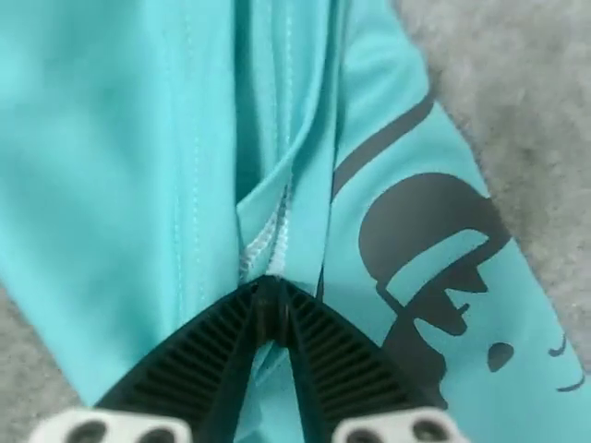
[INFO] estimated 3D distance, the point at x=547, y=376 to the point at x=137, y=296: 13 centimetres.
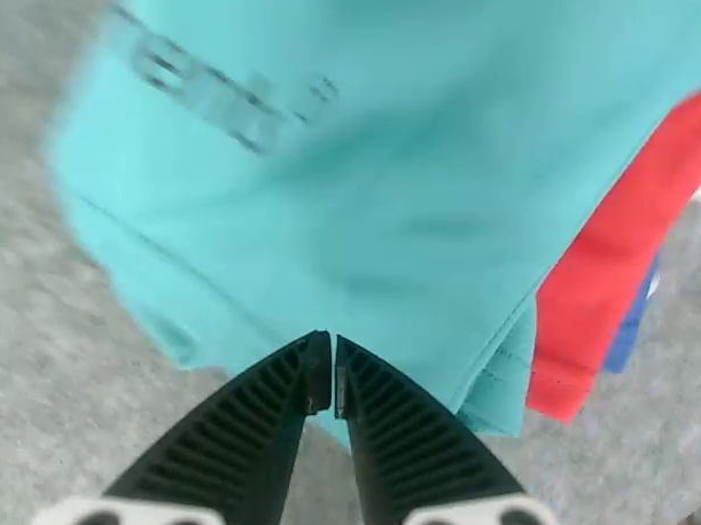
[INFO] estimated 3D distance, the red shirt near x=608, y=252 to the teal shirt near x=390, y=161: 7 centimetres.
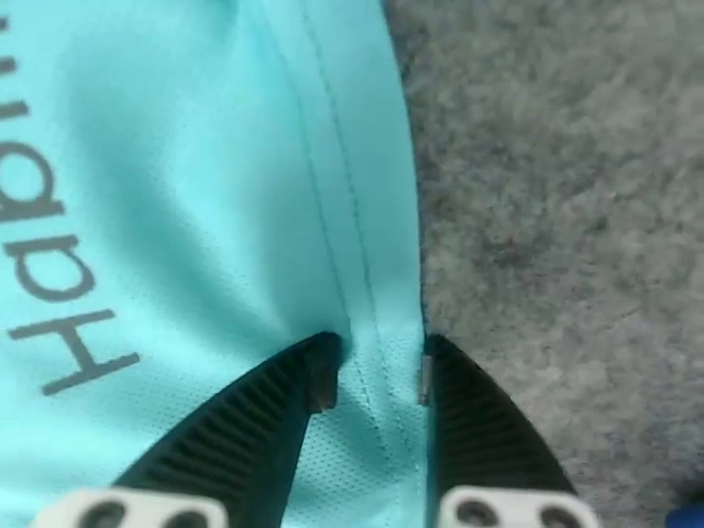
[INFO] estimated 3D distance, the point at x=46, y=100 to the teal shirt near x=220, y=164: 4 centimetres.
